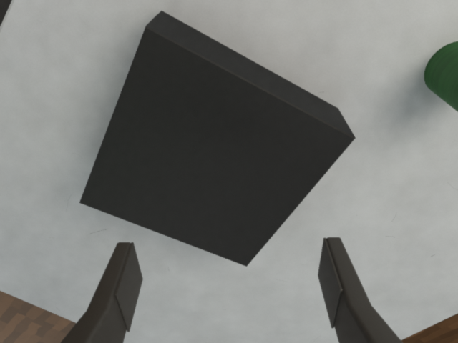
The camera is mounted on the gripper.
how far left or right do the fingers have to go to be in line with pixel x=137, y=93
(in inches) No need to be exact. 2 in left, more or less.
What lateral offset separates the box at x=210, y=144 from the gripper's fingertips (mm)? Just about 12 mm left.
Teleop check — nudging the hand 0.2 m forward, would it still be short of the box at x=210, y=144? no
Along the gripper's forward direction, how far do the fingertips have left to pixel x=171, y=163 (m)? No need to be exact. Roughly 0.10 m.
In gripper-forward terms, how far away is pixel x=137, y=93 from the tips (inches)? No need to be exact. Looks like 4 in.
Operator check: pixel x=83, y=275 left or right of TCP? That's left.
